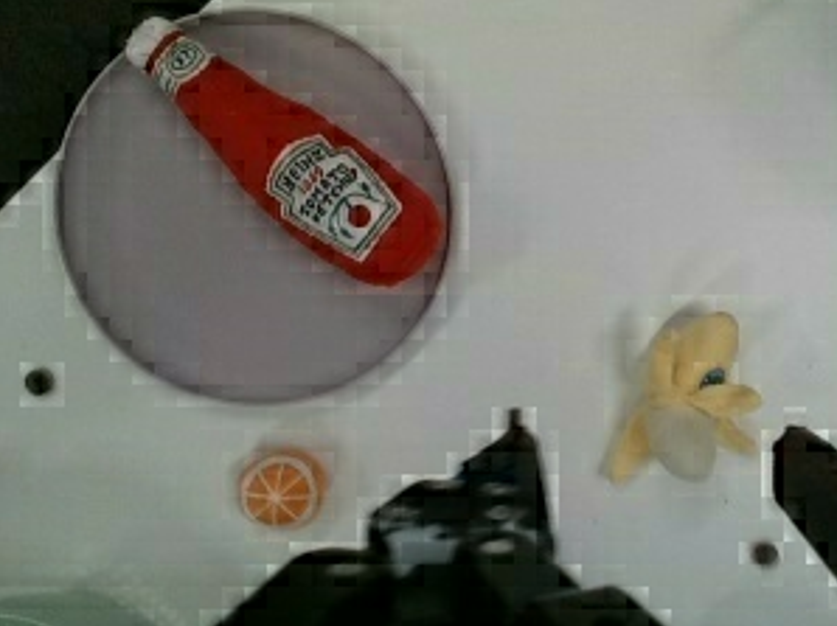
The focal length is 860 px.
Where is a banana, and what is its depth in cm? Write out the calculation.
Position in the image: (683, 394)
Opposite edges: (651, 339), (697, 478)
Apparent size = sqrt((697 - 651)^2 + (478 - 339)^2) = 146 px
Actual size ≈ 9.6 cm
Distance from the camera = focal length * actual size / apparent size = 860 * 9.6 / 146 = 56.5 cm
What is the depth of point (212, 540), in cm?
55.2
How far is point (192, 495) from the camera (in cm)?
55.2
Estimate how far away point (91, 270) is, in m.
0.545
